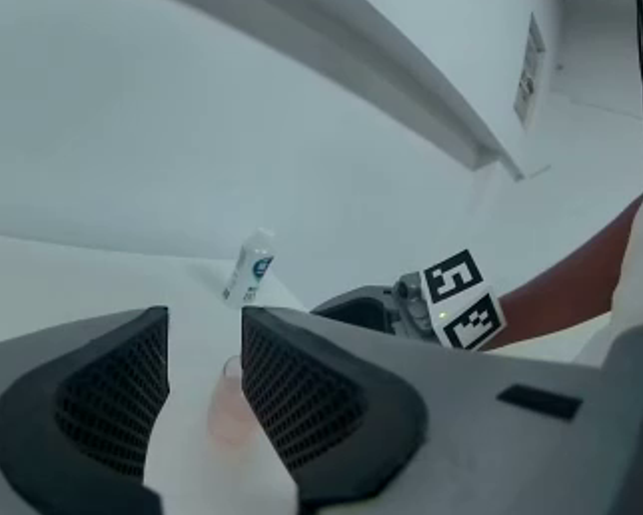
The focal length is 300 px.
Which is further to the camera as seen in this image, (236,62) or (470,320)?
(236,62)

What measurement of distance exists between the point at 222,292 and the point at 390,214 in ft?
2.674

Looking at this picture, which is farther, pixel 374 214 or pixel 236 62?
pixel 374 214

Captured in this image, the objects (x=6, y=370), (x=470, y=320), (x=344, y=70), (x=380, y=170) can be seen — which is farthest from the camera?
(x=380, y=170)

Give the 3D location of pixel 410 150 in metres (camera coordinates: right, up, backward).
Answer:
(0.358, 0.389, -1.157)

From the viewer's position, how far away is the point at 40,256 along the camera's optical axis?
42.5cm

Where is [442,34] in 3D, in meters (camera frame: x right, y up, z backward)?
(0.412, 0.614, -0.767)

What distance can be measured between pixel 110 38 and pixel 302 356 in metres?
0.606

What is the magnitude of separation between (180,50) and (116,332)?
0.600m

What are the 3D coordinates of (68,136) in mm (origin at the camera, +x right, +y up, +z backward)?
(-469, 208, -398)

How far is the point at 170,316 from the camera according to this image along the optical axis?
52.6 centimetres

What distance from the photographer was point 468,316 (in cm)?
29.9

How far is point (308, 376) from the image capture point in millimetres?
94

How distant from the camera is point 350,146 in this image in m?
0.921

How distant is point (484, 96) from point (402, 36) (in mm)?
643

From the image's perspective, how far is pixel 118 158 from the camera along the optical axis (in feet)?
1.606

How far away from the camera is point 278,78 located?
0.635 metres

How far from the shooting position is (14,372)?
52mm

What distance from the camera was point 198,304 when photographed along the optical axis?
23.80 inches

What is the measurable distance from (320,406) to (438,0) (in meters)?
1.022

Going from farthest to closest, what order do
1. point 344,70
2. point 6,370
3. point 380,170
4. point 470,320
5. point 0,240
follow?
point 380,170, point 344,70, point 0,240, point 470,320, point 6,370

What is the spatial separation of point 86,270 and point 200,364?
0.292 m

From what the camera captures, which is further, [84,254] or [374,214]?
[374,214]
